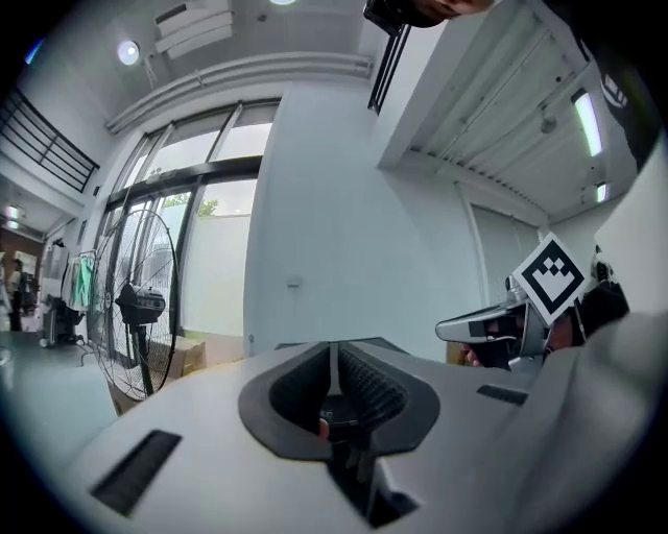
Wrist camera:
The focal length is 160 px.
Looking at this photo, what's the depth of pixel (402, 124)?
3.4 ft

i need the depth for pixel (275, 218)
4.2 ft

As seen in the photo, which lies farther from the camera: pixel (335, 326) or pixel (314, 154)?
pixel (314, 154)

Say the depth of pixel (219, 290).
4.7 ft

